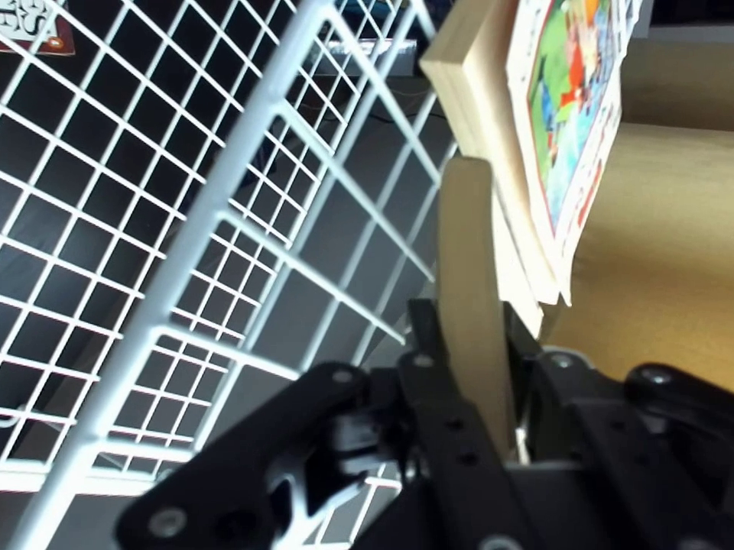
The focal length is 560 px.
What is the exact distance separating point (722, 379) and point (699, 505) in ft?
1.592

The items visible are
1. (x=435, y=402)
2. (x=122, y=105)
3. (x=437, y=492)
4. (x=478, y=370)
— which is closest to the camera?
(x=437, y=492)

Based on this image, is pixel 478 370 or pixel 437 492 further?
pixel 478 370

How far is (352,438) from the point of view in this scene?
0.390ft

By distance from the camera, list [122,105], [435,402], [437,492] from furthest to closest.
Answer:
[122,105] > [435,402] > [437,492]

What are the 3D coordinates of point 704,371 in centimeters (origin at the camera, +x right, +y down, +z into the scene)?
(29.1, 8.4, 49.1)

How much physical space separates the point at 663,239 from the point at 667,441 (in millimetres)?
447

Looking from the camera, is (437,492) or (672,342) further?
(672,342)

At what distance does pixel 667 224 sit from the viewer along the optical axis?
50.3cm

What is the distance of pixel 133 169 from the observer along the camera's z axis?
516 millimetres

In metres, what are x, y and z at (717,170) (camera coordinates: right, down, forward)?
(0.290, -0.086, 0.471)

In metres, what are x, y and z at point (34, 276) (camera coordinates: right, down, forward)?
(-0.278, 0.002, 0.461)

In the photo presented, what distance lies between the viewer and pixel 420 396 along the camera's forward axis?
0.360ft

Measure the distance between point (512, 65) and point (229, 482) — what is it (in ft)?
0.455

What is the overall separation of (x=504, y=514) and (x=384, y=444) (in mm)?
51

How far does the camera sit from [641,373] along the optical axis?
120 millimetres

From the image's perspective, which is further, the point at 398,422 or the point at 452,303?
the point at 452,303

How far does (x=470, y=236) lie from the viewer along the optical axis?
0.165 m

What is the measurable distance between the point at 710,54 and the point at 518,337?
0.584m

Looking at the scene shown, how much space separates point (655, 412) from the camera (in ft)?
0.378

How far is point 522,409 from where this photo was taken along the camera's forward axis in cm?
13.7

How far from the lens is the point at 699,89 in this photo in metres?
0.558

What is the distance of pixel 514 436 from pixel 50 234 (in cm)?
45.3
